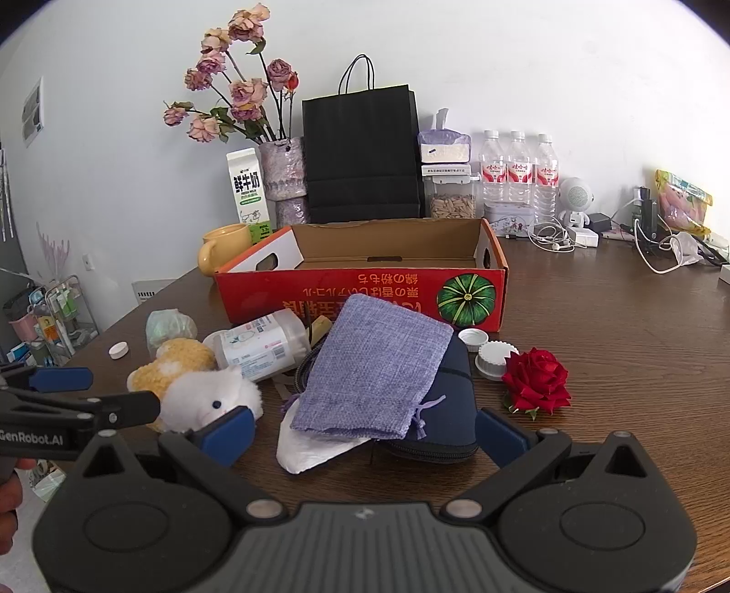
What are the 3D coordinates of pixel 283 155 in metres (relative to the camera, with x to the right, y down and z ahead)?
(-0.190, -0.398, 0.688)

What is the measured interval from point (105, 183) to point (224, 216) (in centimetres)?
69.0

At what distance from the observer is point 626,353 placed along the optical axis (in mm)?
275

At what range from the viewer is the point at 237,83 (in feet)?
1.737

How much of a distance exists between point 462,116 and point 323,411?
73.9 centimetres

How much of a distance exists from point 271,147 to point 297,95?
7.42 inches

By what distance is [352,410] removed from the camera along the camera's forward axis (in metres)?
0.203

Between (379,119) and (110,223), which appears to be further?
(110,223)

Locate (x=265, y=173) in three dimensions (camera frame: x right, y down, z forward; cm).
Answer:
(-23.8, -37.1, 72.0)

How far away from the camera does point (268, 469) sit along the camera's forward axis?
0.218 metres

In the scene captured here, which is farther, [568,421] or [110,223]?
[110,223]

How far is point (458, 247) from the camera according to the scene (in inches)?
20.34

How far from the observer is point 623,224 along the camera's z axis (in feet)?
2.074

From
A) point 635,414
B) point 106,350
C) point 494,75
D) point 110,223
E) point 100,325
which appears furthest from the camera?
point 100,325

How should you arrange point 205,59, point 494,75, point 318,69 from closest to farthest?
point 205,59
point 494,75
point 318,69

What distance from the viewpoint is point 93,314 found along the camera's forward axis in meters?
1.450

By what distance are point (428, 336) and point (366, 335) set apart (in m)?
0.049

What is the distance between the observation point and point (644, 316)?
32.7cm

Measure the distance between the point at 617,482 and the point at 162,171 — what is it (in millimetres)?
1273

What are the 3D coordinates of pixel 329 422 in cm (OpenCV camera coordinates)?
(-2.2, 5.7, 20.2)

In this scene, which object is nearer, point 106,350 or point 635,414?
point 635,414

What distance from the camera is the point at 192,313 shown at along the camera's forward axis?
465 mm

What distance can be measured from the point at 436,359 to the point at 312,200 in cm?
62.2
